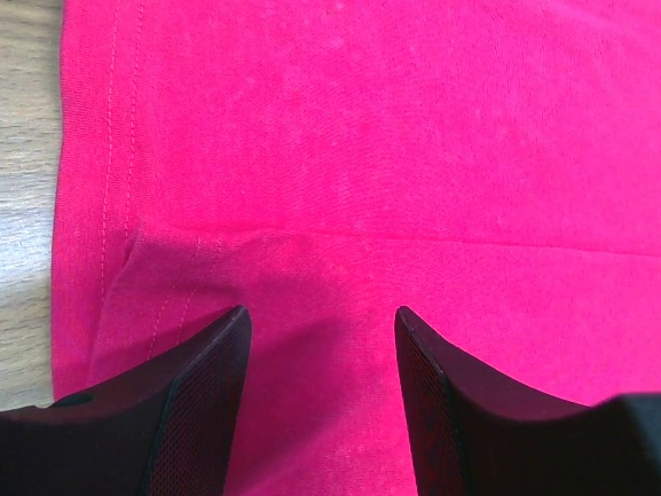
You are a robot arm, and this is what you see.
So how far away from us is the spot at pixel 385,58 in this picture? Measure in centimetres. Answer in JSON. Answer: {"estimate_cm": 18.7}
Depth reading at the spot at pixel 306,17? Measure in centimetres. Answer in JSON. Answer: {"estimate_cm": 17.2}
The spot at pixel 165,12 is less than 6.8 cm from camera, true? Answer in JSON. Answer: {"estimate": false}
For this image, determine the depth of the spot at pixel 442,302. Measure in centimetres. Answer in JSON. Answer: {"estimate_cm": 18.9}
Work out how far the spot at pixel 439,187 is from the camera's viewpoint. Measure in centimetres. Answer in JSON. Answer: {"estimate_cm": 19.3}
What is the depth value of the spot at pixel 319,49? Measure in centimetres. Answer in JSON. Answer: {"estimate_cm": 17.4}
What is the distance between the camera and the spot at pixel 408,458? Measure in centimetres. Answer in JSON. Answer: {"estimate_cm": 17.6}
